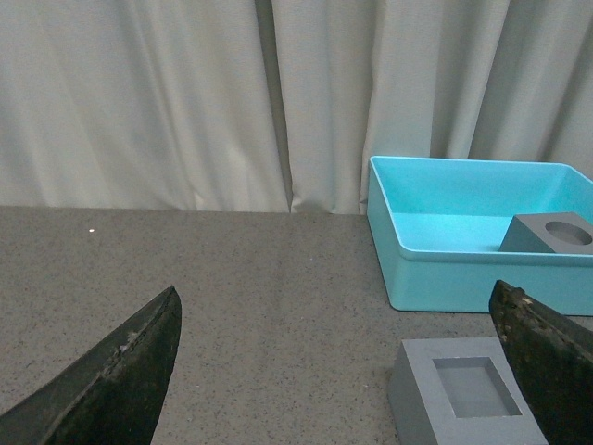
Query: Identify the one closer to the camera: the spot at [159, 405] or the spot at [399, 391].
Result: spot at [159, 405]
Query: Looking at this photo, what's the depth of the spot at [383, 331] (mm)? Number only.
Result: 426
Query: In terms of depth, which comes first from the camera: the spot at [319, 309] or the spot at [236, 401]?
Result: spot at [236, 401]
